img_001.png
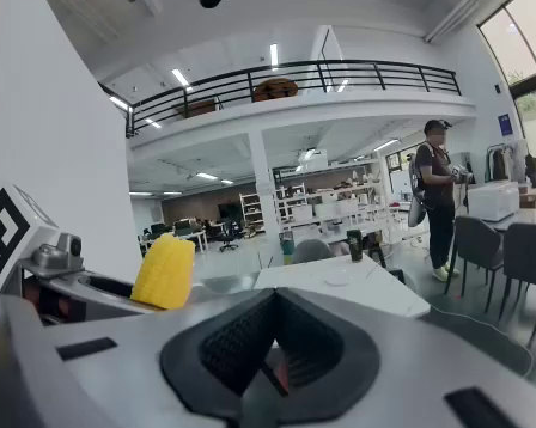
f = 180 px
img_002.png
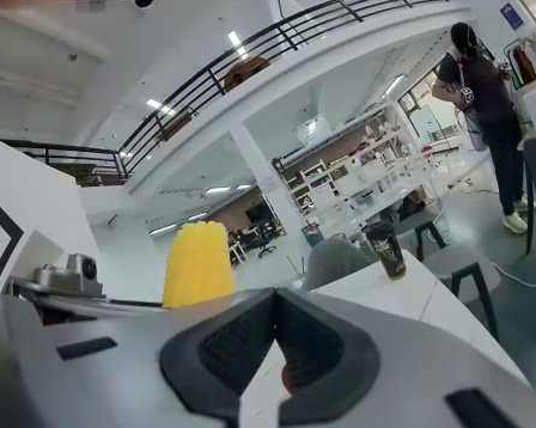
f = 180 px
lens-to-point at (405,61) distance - 273 centimeters
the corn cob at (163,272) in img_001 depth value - 15 centimeters
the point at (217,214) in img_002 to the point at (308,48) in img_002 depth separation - 440 centimeters
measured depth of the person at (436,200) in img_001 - 138 centimeters
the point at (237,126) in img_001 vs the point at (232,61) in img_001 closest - the point at (237,126) in img_001
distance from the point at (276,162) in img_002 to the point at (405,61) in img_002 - 424 centimeters
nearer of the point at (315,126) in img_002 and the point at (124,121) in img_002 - the point at (315,126) in img_002
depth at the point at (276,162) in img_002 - 241 centimeters
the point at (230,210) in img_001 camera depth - 672 centimeters
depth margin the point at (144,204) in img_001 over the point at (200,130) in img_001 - 352 centimeters
